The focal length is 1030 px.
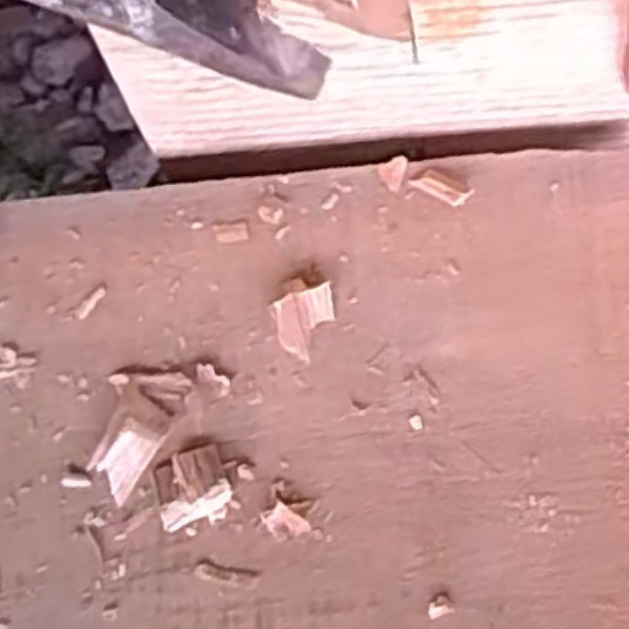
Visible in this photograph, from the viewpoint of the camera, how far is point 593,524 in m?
0.250

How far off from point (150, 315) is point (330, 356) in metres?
0.054

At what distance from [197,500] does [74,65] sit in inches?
55.69

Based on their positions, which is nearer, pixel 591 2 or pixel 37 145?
pixel 591 2

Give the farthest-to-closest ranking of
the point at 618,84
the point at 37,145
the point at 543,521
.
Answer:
1. the point at 37,145
2. the point at 618,84
3. the point at 543,521

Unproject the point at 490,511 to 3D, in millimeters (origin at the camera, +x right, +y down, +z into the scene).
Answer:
(44, 50, 256)

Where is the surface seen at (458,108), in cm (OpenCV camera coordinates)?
(4.2, -6.0, 30.0)

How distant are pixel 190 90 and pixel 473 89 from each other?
0.080 m

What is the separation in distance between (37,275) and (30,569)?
0.086 metres

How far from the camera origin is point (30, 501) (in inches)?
10.96

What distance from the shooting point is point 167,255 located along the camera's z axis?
303mm

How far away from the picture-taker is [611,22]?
0.867 ft

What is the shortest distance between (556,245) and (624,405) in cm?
5.0

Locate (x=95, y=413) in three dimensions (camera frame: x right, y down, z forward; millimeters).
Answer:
(-60, 27, 286)

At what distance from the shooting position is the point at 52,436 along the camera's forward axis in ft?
0.935

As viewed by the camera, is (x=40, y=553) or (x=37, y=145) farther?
(x=37, y=145)

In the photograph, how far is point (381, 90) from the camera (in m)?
0.293

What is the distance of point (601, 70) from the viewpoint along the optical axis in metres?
0.282

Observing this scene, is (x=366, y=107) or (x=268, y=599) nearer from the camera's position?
(x=268, y=599)

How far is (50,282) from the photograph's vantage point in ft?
1.003

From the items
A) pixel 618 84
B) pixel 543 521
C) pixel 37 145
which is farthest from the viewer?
pixel 37 145

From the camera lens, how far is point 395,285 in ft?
0.942

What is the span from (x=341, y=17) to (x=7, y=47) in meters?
1.446
